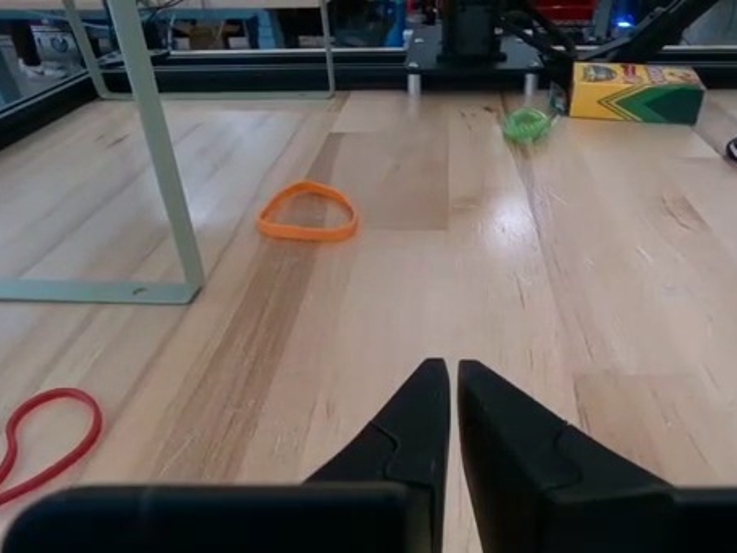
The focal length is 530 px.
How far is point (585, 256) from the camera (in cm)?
25.6
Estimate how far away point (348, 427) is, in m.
0.176
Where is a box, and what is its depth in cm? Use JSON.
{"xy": [648, 94], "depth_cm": 40.1}
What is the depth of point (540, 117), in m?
0.400
